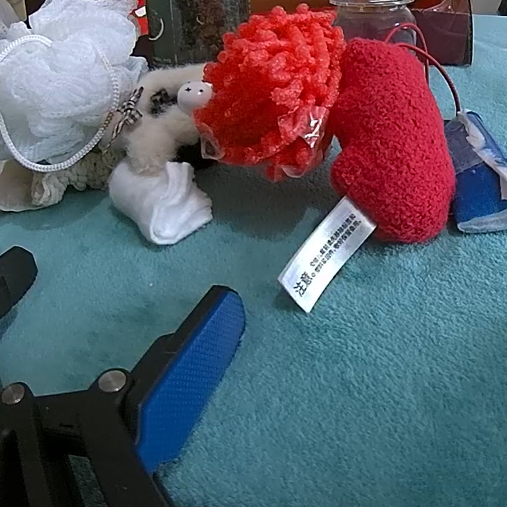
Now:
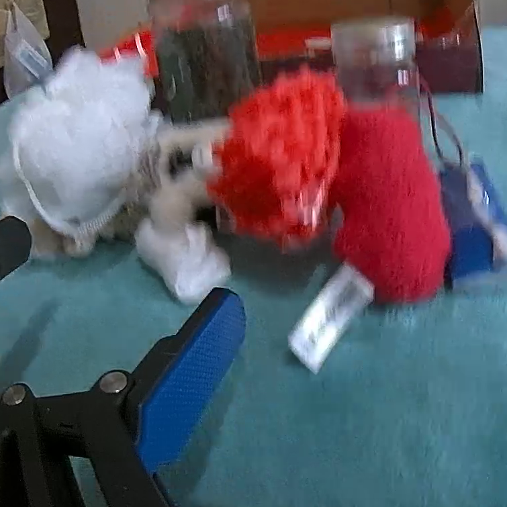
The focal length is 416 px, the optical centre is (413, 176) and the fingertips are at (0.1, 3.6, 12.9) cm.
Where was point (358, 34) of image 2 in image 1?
out of view
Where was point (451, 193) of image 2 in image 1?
[451, 138]
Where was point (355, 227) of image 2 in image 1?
[355, 157]
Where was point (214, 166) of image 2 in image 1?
[203, 92]
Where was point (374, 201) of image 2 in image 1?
[377, 130]
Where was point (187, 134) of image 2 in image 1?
[173, 74]
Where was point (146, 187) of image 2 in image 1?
[125, 126]
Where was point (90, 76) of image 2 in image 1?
[76, 10]
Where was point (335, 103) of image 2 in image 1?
[335, 37]
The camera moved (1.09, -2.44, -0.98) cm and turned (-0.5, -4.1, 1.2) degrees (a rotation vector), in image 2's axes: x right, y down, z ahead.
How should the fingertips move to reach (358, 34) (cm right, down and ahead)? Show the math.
Same point in image 1: out of view, so can't triangulate
Depth ≈ 17.9 cm
Right of the camera ≈ -2.5 cm
Down from the camera ≈ -6.4 cm
From the fingertips = (right, down, depth) − fingertips = (-2.5, -6.4, 17.9) − (0.1, 3.6, 12.9) = (-2.6, -10.0, 5.0) cm
Between the fingers? no
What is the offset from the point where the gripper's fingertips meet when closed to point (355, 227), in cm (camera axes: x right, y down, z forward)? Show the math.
Same point in image 1: (355, 157)
Lens distortion: small
With the camera's turn undone = (355, 157) rotated by (0.5, 4.1, -1.2) degrees = (385, 154)
Parallax in y = 154 − 227 = -73 px
Pixels from centre = 154 − 176 = -22 px
Depth = (focal length × move down − pixels from centre × move ahead) ÷ parallax = (416 × (-2.44) − (-22) × (-0.98)) ÷ (-73) = (-1015.04 − 21.56) ÷ (-73) = -1036.6 ÷ (-73) = 14.2 cm
Right of the camera = (x − centre x) × depth ÷ focal length = (355 − 413) × 14.2 ÷ 416 = -2.0 cm
Down from the camera = (y − centre y) × depth ÷ focal length = (227 − 176) × 14.2 ÷ 416 = 1.7 cm
From the fingertips = (right, down, depth) − fingertips = (-2.0, 1.7, 14.2) − (0.1, 3.6, 12.9) = (-2.1, -1.9, 1.3) cm
Between the fingers? no
